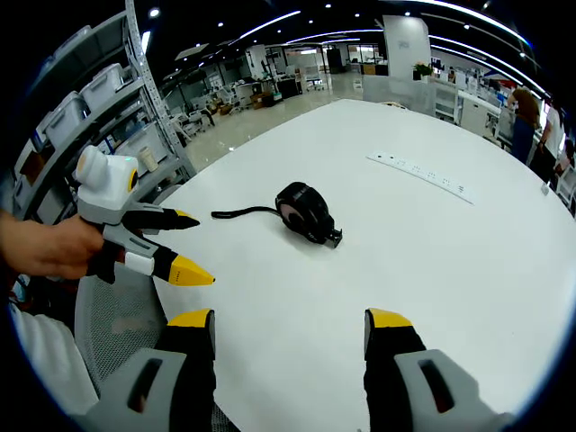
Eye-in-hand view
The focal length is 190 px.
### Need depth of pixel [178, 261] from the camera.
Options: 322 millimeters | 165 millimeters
165 millimeters

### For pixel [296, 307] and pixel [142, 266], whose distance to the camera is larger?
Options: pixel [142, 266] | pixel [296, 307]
pixel [296, 307]

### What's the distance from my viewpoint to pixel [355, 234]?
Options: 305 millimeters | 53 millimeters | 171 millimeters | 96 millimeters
305 millimeters

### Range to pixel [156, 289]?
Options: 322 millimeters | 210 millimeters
322 millimeters

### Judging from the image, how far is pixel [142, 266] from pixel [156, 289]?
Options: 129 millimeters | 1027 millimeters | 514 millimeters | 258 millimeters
258 millimeters

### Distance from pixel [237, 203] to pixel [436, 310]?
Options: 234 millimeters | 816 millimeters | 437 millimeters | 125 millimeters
437 millimeters

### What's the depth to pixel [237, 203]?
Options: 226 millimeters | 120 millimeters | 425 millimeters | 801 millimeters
425 millimeters

